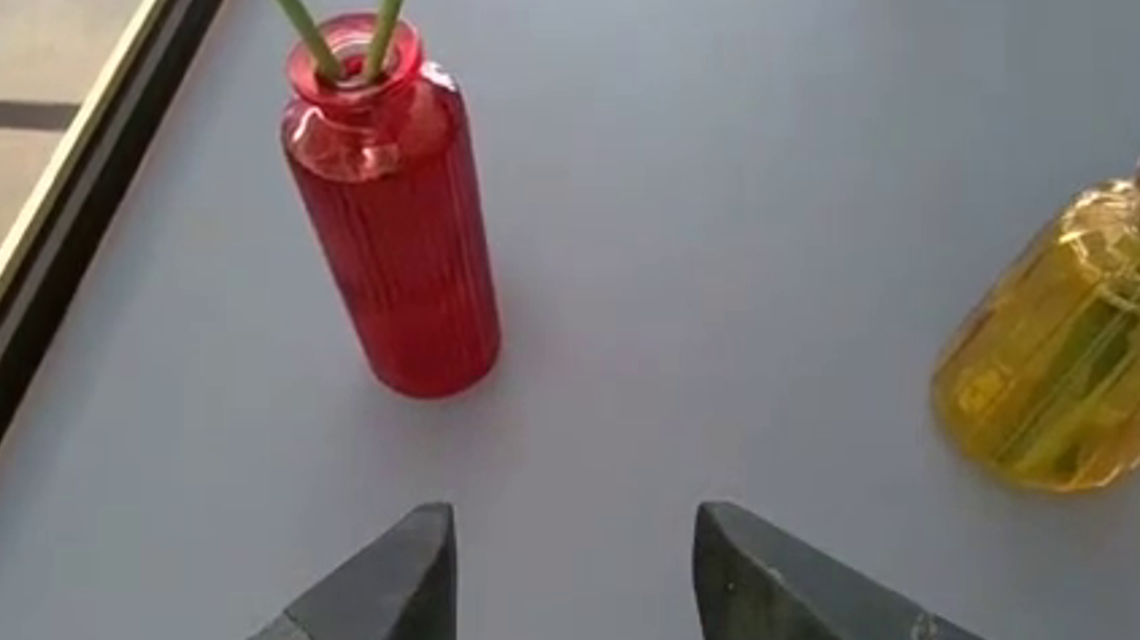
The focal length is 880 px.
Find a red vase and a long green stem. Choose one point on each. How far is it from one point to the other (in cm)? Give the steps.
Red vase: at (374, 133), depth ≈ 22.8 cm
Long green stem: at (382, 31), depth ≈ 21.2 cm
Gap across the image ≈ 2.1 cm
Depth gap = 22.8 − 21.2 = 1.6 cm
Straight-line distance = √(gap across the image² + depth gap²) = √(2.1² + 1.6²) = 2.6 cm
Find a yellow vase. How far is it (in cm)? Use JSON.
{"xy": [1100, 333], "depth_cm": 23.5}
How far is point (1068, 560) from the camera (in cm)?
27.4
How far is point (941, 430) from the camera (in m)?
0.30
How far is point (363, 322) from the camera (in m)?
0.29
